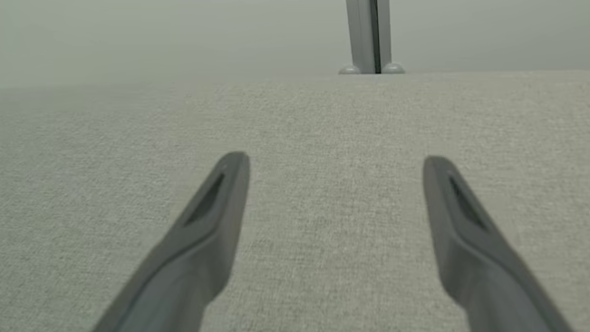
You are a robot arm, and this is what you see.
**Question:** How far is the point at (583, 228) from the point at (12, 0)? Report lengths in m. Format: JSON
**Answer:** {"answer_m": 0.922}

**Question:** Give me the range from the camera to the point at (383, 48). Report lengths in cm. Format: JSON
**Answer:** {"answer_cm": 66.6}

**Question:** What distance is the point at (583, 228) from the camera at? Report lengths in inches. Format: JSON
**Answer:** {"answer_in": 8.2}

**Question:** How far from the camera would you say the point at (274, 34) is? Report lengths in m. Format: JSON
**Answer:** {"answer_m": 0.697}

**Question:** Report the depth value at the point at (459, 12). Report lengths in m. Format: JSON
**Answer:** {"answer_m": 0.599}

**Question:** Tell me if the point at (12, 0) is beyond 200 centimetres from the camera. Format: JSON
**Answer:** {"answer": false}

